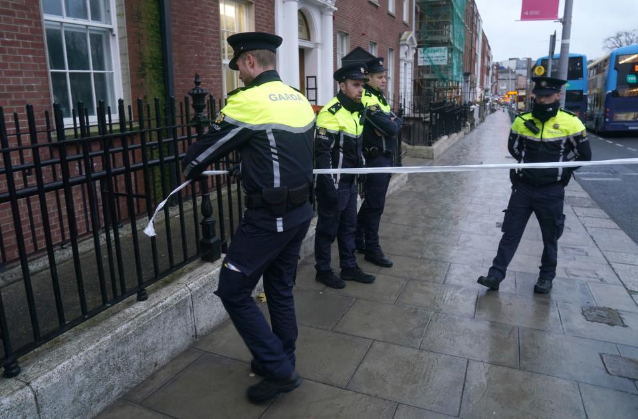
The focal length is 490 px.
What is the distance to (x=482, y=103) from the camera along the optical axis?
4538 cm

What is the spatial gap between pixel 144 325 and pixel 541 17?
11.0 metres

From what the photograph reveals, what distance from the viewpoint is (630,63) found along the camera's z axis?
2183 centimetres

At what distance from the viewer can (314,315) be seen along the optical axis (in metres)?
4.16

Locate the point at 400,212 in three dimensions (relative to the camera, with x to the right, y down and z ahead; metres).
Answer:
(1.29, 0.04, 7.76)

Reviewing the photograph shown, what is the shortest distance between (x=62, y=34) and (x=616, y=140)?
74.1ft

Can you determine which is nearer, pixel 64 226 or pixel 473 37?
pixel 64 226

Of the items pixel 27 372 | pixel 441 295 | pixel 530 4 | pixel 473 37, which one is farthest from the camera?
pixel 473 37

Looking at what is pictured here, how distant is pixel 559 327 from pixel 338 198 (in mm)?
2148

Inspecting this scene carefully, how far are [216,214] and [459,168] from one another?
9.88 ft

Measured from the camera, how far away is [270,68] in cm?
282

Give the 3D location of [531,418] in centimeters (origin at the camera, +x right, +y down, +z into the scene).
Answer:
(123, 121, 286)

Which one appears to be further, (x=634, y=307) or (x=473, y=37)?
(x=473, y=37)

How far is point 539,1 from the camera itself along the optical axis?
35.6 ft

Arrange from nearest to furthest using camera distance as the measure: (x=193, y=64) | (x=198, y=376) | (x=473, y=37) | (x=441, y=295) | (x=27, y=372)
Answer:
(x=27, y=372)
(x=198, y=376)
(x=441, y=295)
(x=193, y=64)
(x=473, y=37)

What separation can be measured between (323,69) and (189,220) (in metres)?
7.80

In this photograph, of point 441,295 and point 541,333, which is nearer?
point 541,333

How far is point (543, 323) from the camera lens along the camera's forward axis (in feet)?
13.2

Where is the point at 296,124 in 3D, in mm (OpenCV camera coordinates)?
(-129, -480, 2773)

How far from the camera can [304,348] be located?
3.62m

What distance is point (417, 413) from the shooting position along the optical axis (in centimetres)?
289

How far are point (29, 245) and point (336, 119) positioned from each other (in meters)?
3.38

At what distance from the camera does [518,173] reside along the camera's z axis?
14.9 ft
